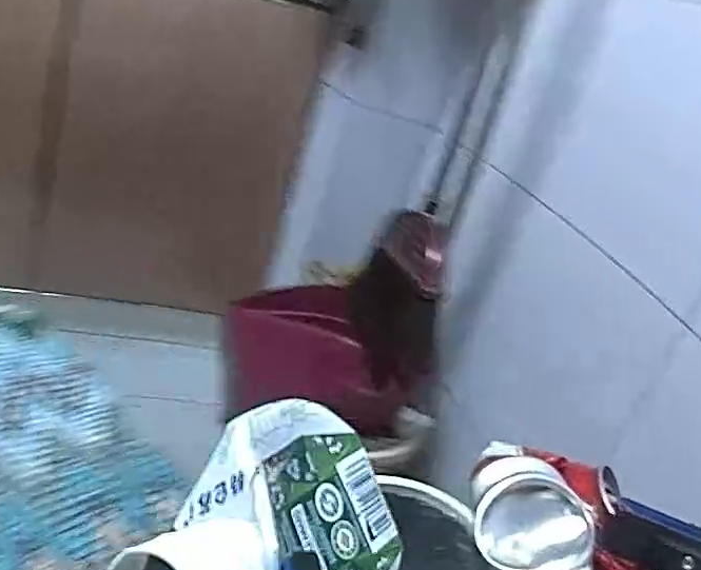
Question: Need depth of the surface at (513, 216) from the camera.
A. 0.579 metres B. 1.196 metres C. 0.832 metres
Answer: C

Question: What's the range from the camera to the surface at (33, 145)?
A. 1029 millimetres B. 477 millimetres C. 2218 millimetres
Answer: A

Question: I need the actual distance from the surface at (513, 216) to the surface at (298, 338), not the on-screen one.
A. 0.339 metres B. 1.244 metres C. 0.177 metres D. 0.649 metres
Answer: A

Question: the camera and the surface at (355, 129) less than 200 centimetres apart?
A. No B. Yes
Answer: B

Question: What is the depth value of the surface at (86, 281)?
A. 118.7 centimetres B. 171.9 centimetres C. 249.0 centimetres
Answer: A

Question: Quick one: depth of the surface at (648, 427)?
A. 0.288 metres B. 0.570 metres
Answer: B

